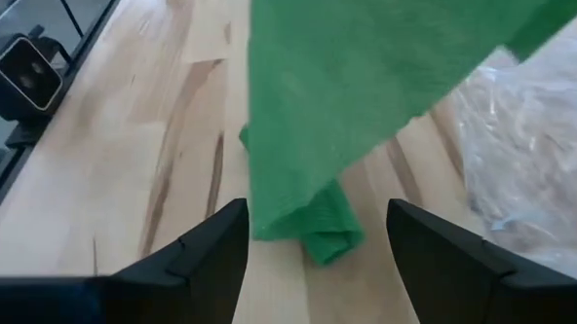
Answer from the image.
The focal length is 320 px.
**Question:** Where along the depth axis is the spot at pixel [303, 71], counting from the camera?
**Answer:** 4.4 in.

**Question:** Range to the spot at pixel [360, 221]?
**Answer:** 6.6 in.

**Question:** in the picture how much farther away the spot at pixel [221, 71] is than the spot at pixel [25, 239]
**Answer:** 3.4 in.

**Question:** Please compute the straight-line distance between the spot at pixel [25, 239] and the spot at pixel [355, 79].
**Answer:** 8.0 in.

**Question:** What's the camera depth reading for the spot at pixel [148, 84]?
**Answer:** 10.5 in.

